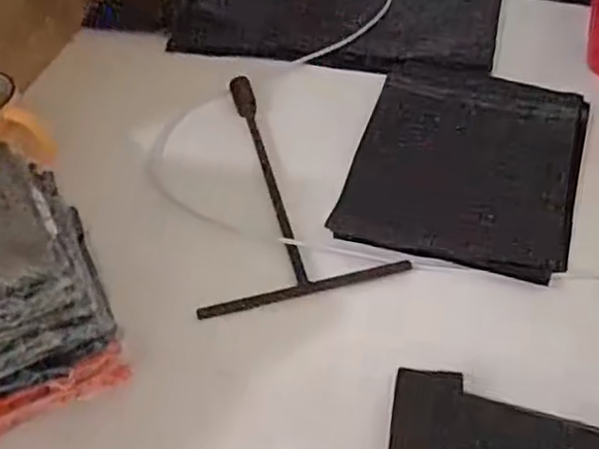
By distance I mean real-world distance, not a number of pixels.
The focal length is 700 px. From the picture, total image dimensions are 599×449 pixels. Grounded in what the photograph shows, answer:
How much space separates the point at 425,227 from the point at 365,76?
0.228m

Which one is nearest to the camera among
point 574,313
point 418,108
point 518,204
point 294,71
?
point 574,313

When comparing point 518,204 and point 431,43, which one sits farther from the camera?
point 431,43

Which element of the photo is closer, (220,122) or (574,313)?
(574,313)

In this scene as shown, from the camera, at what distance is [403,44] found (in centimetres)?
81.2

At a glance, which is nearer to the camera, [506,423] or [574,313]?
[506,423]

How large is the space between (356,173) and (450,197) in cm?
9.1

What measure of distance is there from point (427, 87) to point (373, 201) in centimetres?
17.9

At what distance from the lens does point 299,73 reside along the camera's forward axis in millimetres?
788

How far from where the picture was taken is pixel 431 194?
0.645 meters

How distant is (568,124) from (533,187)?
0.096 metres

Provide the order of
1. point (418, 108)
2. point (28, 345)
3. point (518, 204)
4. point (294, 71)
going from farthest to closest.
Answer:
point (294, 71)
point (418, 108)
point (518, 204)
point (28, 345)

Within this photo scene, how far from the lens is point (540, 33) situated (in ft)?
2.659

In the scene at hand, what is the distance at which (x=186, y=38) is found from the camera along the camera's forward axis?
0.830 m

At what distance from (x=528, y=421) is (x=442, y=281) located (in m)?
0.146

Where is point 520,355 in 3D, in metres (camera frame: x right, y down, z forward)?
(0.170, 0.100, 0.549)

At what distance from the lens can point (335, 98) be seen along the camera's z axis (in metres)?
0.751

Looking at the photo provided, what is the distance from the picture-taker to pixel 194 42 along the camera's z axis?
827 mm

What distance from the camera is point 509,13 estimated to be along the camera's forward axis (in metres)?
0.846

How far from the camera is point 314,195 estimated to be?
65.3cm

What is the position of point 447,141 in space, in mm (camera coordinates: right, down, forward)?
(145, -82, 680)

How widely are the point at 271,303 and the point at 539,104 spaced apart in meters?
0.351

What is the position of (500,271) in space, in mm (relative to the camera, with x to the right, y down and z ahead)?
(167, 37, 586)
